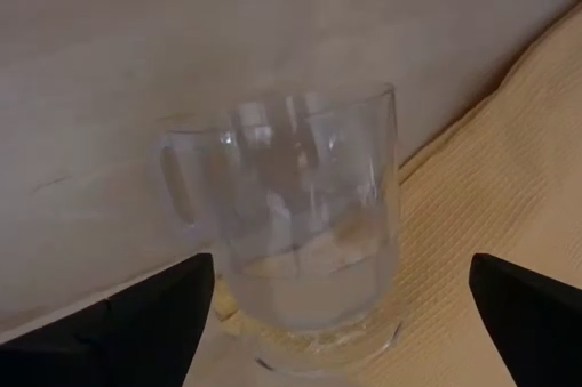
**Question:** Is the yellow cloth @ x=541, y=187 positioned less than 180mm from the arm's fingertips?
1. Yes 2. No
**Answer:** 1.

